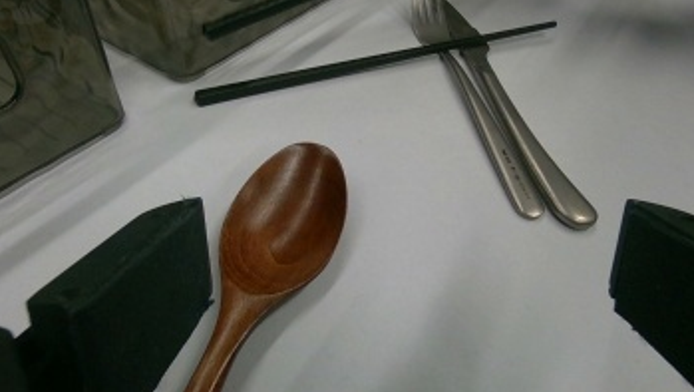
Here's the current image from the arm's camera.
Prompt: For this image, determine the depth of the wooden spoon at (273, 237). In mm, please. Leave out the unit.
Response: 148

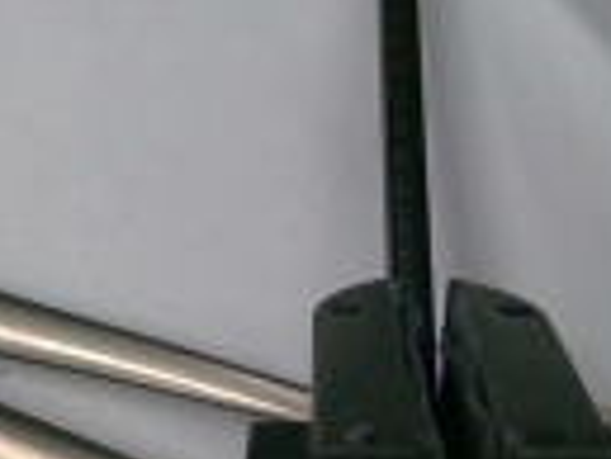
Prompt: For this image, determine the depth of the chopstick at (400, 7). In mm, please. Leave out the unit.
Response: 159

